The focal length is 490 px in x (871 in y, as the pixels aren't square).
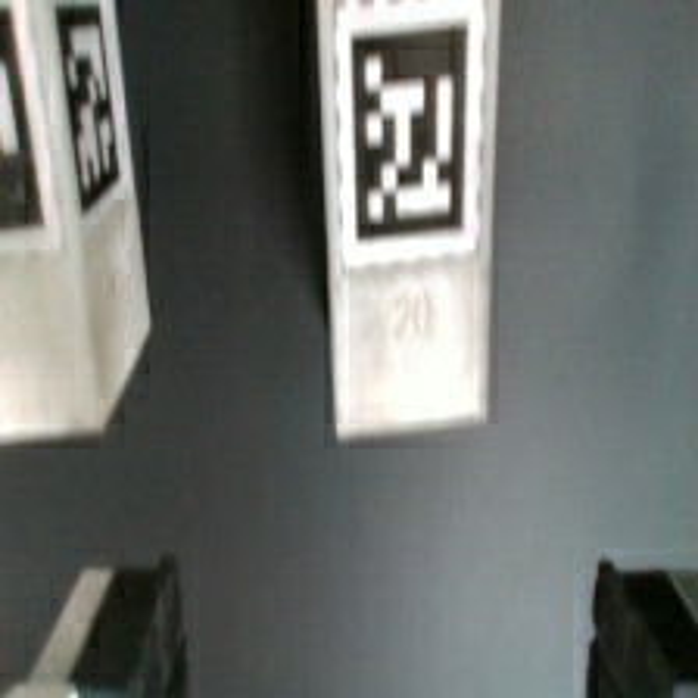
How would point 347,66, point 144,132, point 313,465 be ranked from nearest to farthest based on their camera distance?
point 347,66
point 144,132
point 313,465

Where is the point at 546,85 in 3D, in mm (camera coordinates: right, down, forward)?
(46, -34, 117)

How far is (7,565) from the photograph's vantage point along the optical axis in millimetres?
128

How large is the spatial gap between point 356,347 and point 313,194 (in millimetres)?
33

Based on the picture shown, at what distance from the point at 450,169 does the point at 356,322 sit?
2.3 cm

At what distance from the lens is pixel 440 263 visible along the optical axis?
0.092 metres

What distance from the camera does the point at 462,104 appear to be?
86 mm

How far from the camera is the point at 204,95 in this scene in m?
0.110

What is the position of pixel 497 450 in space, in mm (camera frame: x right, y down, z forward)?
(39, 16, 135)

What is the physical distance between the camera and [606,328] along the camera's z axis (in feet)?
0.430

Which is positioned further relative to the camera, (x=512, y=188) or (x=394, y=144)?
(x=512, y=188)

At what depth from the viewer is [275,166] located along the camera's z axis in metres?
0.115

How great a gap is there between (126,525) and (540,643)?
120 millimetres

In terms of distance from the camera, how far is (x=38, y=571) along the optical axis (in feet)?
0.425

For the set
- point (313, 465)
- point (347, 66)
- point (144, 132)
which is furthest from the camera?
point (313, 465)

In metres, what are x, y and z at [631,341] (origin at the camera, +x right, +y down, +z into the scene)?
(0.074, 0.000, 0.132)

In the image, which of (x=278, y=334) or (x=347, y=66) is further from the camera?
(x=278, y=334)

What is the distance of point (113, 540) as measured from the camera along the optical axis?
5.11 inches

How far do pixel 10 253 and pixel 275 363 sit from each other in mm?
57

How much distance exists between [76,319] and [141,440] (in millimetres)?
42

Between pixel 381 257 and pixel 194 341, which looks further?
pixel 194 341

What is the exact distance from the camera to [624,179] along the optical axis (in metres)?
0.124

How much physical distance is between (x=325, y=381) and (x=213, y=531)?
38 mm
